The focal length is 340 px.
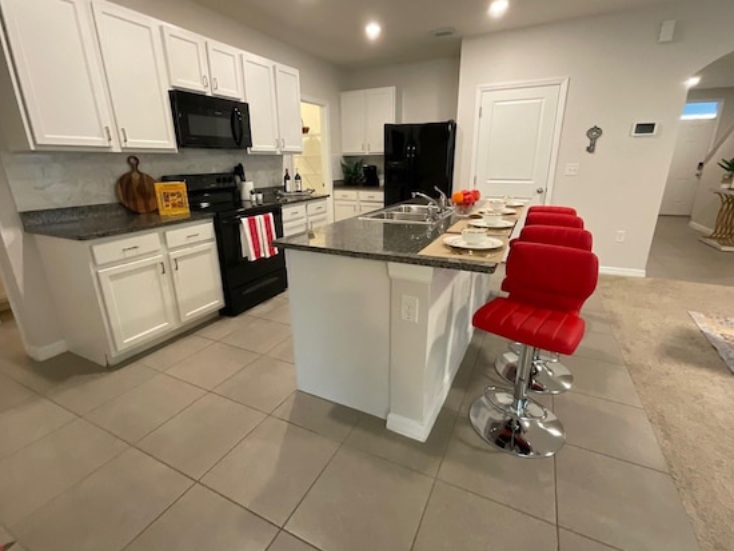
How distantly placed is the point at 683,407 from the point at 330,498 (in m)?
1.94

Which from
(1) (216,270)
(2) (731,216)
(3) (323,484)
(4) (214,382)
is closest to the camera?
(3) (323,484)

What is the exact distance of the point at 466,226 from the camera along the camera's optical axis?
79.1 inches

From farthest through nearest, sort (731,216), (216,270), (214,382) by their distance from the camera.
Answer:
(731,216)
(216,270)
(214,382)

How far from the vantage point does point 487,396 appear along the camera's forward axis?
1.93m

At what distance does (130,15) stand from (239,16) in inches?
52.2

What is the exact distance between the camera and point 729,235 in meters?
5.05

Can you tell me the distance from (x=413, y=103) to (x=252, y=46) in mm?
2317

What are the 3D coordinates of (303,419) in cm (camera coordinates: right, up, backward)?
(-34, -76, -181)

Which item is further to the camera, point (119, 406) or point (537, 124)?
point (537, 124)

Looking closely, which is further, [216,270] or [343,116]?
[343,116]

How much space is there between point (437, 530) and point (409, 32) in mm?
4354

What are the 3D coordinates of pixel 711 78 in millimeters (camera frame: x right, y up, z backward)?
(5629, 3232, -5452)

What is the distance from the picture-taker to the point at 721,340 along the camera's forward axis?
8.15 feet

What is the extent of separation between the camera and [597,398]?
1945 mm

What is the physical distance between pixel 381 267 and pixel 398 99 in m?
4.29

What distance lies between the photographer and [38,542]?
4.09 feet

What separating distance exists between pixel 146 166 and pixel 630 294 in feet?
15.2

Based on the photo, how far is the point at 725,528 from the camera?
1263 millimetres

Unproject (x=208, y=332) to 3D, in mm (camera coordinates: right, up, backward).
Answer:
(-1283, -461, -2742)

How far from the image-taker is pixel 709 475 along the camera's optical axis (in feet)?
4.83

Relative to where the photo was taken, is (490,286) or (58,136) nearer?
(58,136)

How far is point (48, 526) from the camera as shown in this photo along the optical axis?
1305 mm
